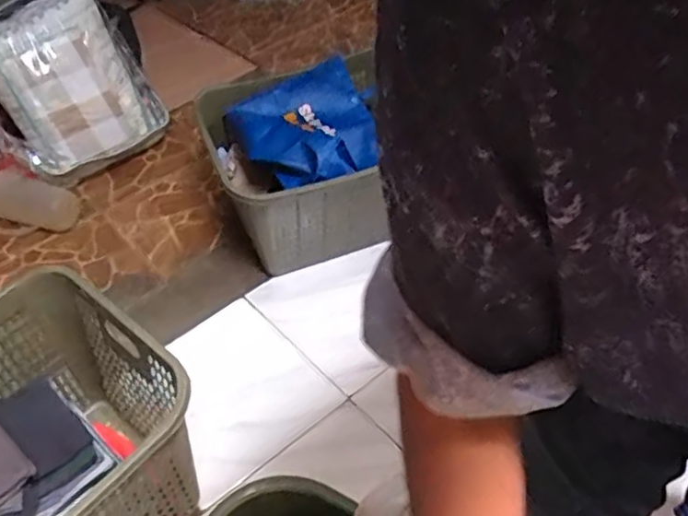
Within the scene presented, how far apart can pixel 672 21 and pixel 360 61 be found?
5.991 feet

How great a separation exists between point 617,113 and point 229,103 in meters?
1.444

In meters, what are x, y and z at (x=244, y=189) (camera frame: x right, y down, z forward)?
(-0.244, -0.168, 1.583)

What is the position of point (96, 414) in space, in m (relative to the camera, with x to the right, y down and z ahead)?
(-0.483, 0.304, 1.251)

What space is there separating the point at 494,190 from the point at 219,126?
55.02 inches

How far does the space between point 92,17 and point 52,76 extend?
18.9 centimetres

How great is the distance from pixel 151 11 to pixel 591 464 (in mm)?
2065

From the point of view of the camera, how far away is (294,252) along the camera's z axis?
1.558 metres

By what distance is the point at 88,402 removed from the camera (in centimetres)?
124.2

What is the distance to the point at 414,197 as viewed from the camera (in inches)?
11.19

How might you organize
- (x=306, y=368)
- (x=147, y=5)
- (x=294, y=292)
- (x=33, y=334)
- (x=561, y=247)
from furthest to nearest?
(x=147, y=5) > (x=294, y=292) > (x=306, y=368) > (x=33, y=334) > (x=561, y=247)

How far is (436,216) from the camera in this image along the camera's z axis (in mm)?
282

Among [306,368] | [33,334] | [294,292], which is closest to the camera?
[33,334]

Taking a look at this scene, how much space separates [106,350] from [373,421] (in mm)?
507

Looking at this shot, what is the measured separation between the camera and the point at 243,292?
1.591 meters

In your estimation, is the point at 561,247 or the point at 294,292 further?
the point at 294,292

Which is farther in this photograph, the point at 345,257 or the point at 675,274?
the point at 345,257

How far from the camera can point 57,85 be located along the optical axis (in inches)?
67.66

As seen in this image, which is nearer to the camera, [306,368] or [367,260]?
[306,368]

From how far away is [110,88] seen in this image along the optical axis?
178.4 centimetres

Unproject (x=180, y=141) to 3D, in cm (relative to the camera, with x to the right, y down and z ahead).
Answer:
(-49.4, -35.1, 194.0)

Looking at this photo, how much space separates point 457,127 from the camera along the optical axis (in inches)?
9.48

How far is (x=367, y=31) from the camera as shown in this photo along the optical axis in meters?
2.320
